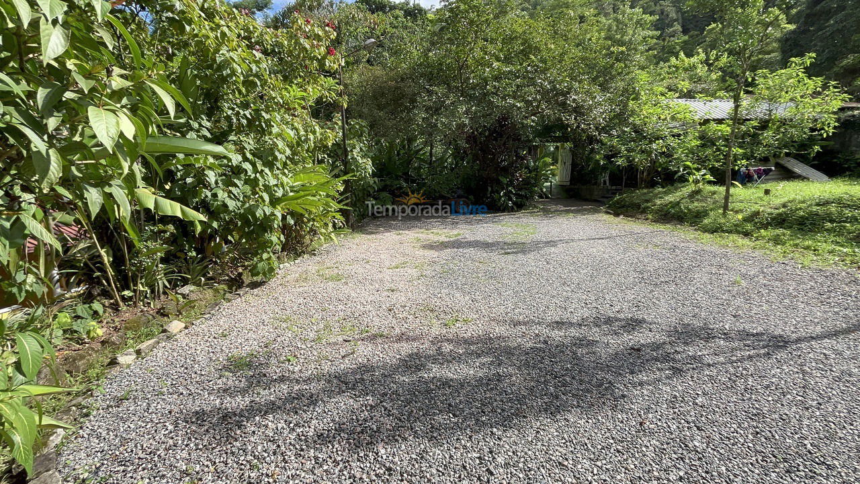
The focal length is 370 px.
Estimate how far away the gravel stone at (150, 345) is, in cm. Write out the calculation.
Edges: (135, 353), (169, 334)
Actual span ~ 25.2 cm
Span in the image = sqrt((169 - 135)**2 + (353 - 334)**2) = 39 px
Depth = focal length * actual span / span in the image = 370 * 25.2 / 39 = 239.1 cm
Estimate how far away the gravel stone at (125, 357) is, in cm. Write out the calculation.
Edges: (112, 364), (135, 353)
Actual span ~ 16.2 cm
Span in the image = sqrt((135 - 112)**2 + (364 - 353)**2) = 25 px
Depth = focal length * actual span / span in the image = 370 * 16.2 / 25 = 239.8 cm
